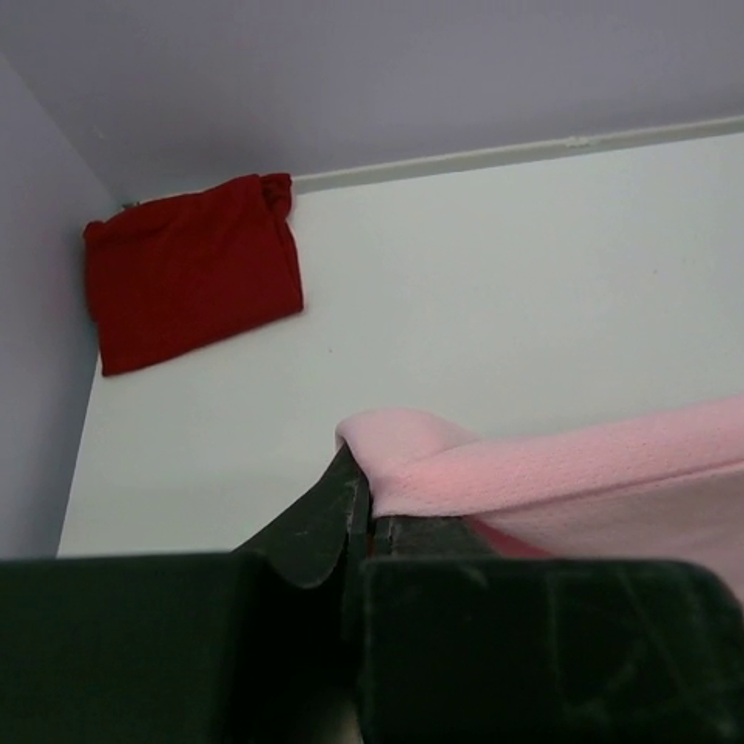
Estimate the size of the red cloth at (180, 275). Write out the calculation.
Physical size ≈ 25.0 cm
Endpoints: (86, 301), (293, 245)
Size in pixels = √((293 - 86)² + (301 - 245)²) = 214 px
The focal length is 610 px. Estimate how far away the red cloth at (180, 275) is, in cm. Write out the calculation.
Depth = focal length × physical size / size in pixels = 610 × 25.0 / 214 = 71.3 cm
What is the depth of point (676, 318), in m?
0.63
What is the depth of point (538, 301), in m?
0.66
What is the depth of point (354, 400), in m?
0.64
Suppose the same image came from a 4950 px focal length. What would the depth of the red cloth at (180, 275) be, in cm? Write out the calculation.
Depth = focal length × physical size / size in pixels = 4950 × 25.0 / 214 = 578.3 cm
